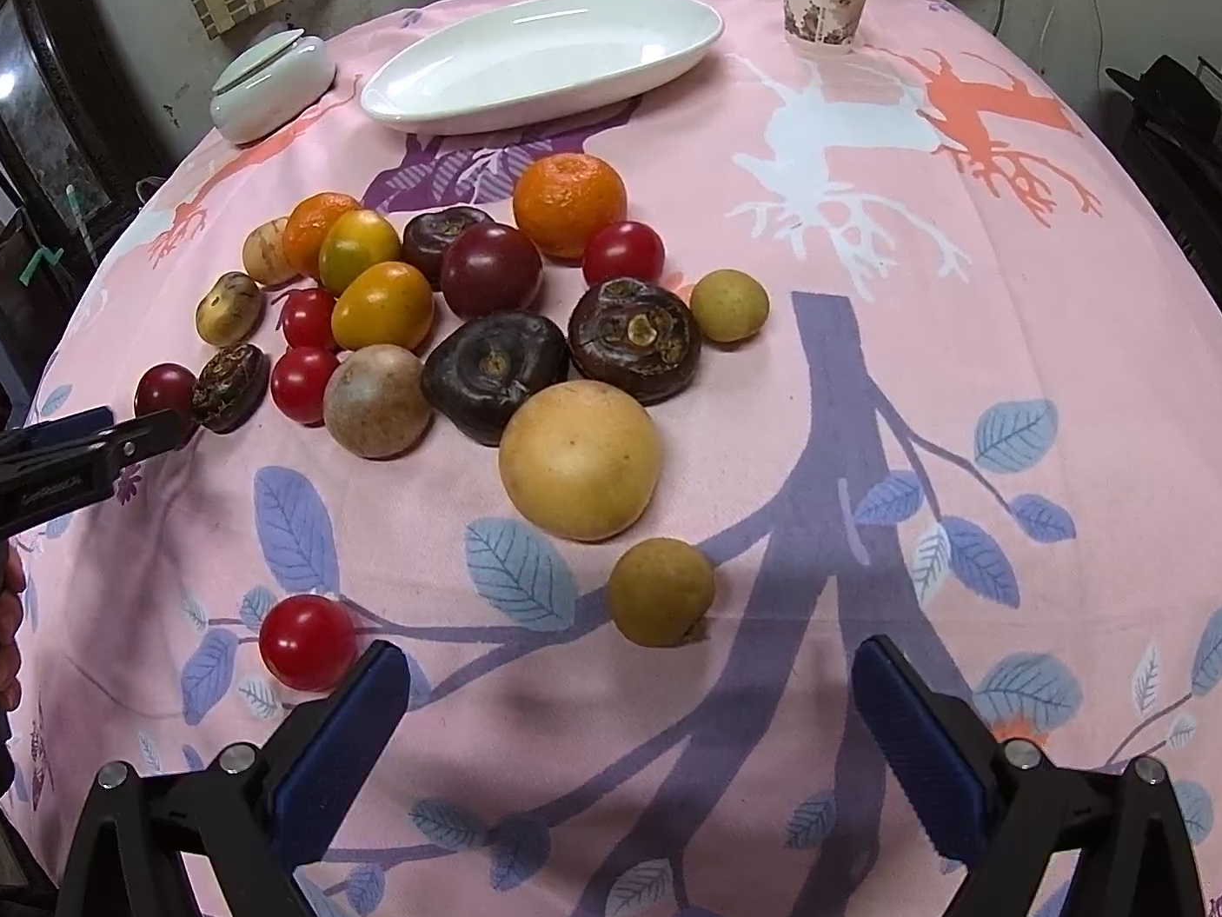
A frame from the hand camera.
> With the gripper opened to 7 cm, will the round tan fruit seen at [579, 454] fit between the fingers? Answer yes or no.
Yes.
> When you look at this photo, can you tell me which of the two, the small tan fruit seen at [227, 316] or the round tan fruit seen at [579, 454], is positioned farther away from the camera that took it?
The small tan fruit.
> how far away is the white oval dish seen at [550, 57] from the camera in this shot
In centimetres, please.
29.5 cm.
